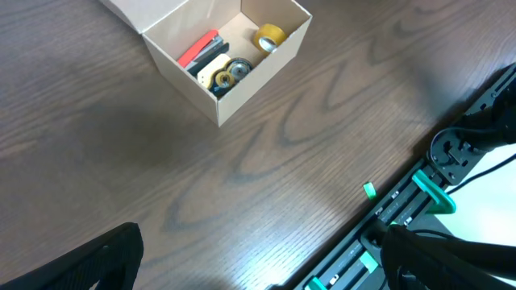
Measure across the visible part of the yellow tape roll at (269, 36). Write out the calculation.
Actual size ≈ 4.8 cm
Edges: (258, 47), (279, 27)
Size in the image = √((279 - 258)² + (47 - 27)²) = 29 px
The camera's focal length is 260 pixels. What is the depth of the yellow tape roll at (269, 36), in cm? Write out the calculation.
Depth = focal length · actual size / size in the image = 260 · 4.8 / 29 = 43.0 cm
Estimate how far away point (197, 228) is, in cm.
37.2
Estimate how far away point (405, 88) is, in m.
0.474
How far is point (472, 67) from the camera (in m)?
0.506
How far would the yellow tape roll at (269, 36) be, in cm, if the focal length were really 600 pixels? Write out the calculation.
Depth = focal length · actual size / size in the image = 600 · 4.8 / 29 = 99.3 cm
